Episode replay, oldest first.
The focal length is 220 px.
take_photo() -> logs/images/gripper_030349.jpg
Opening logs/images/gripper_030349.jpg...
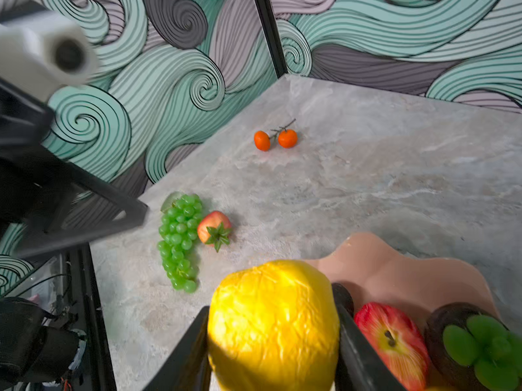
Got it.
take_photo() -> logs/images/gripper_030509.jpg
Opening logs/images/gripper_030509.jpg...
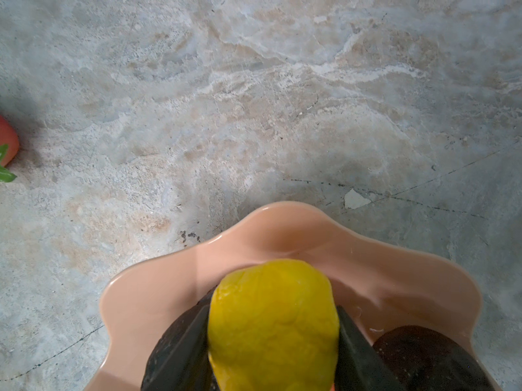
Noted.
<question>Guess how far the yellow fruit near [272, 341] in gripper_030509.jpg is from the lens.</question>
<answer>73 mm</answer>
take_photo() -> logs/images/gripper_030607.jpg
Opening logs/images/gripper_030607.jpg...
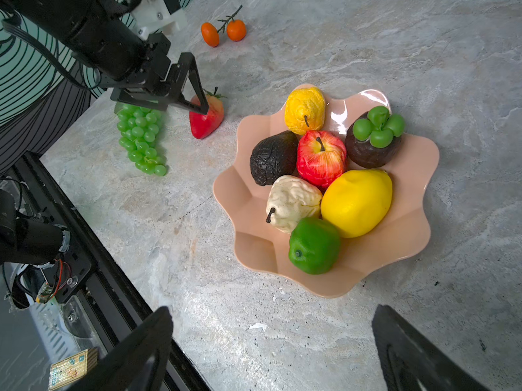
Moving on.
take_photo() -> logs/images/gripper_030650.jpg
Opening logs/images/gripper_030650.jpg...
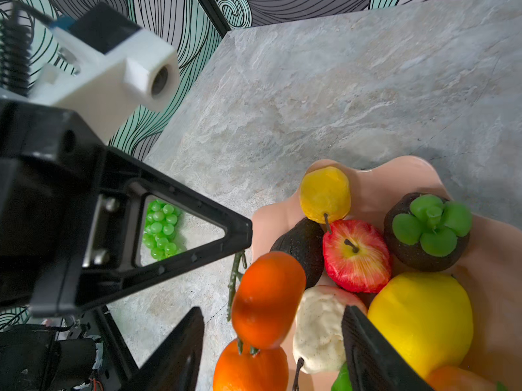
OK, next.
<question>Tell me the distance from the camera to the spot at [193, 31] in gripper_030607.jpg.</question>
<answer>557 mm</answer>
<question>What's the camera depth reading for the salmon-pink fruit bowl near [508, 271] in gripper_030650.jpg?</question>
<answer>152 mm</answer>
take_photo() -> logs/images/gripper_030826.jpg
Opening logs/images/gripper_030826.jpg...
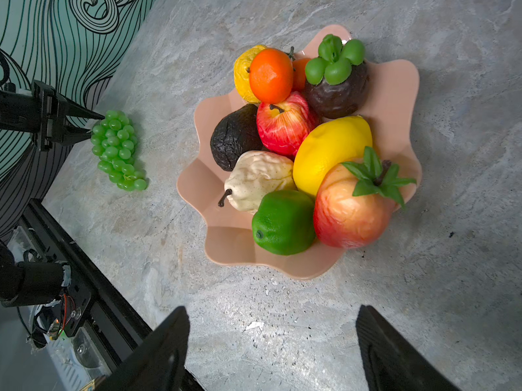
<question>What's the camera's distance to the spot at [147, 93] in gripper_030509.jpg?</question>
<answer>191 mm</answer>
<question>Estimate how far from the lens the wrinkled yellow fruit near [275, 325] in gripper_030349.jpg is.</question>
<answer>71 mm</answer>
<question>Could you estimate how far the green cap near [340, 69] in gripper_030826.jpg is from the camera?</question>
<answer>175 mm</answer>
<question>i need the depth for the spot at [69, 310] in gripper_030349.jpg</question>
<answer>429 mm</answer>
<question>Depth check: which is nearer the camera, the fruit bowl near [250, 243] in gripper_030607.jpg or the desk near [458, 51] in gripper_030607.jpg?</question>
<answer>the fruit bowl</answer>
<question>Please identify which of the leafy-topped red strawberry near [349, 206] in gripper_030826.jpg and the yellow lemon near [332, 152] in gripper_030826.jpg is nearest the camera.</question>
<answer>the leafy-topped red strawberry</answer>
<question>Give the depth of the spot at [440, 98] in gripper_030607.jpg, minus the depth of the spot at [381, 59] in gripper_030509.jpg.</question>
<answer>133 mm</answer>
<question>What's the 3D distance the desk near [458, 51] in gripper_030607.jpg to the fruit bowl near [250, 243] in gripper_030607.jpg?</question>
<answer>423 mm</answer>
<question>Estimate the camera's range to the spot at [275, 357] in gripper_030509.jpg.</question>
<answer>72 mm</answer>
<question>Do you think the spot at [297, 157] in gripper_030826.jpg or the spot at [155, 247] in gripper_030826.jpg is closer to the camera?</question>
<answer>the spot at [297, 157] in gripper_030826.jpg</answer>
